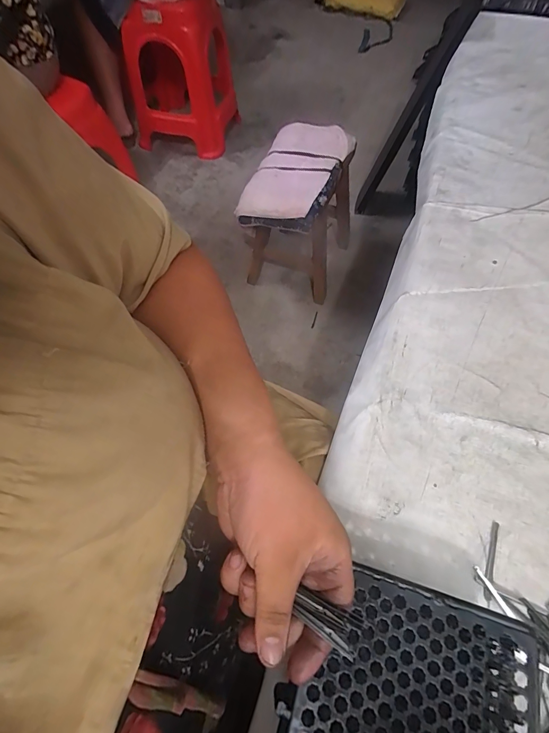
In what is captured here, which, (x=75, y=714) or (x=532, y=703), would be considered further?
(x=532, y=703)

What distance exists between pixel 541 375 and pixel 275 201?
0.66 m

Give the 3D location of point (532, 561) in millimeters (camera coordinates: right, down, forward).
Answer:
(234, 177, 325)

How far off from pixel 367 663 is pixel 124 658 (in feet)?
0.49

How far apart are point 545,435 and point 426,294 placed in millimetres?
213

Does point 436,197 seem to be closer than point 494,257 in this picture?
No

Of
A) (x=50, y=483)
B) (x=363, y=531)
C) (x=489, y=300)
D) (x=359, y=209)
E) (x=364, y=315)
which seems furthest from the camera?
(x=359, y=209)

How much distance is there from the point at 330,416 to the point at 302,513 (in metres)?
0.28

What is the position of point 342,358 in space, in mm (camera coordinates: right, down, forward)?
(197, -24, 1037)

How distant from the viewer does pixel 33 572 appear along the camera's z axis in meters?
0.18

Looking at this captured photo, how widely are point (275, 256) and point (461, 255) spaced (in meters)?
0.75

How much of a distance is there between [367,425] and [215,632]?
0.768 feet

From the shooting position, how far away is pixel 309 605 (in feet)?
0.74

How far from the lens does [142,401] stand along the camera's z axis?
0.666ft

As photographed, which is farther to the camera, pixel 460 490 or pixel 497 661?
pixel 460 490

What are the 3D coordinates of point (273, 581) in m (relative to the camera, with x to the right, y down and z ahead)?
(-0.001, 0.124, 0.207)

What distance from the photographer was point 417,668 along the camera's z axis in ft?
0.76

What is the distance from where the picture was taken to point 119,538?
0.21 metres

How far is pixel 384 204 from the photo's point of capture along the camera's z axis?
1.28m

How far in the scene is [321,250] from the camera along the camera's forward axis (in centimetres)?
102.7

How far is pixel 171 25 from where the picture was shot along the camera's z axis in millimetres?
1090

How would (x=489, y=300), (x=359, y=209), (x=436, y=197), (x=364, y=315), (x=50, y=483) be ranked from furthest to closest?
(x=359, y=209) → (x=364, y=315) → (x=436, y=197) → (x=489, y=300) → (x=50, y=483)

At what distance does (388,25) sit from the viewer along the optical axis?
5.677 ft
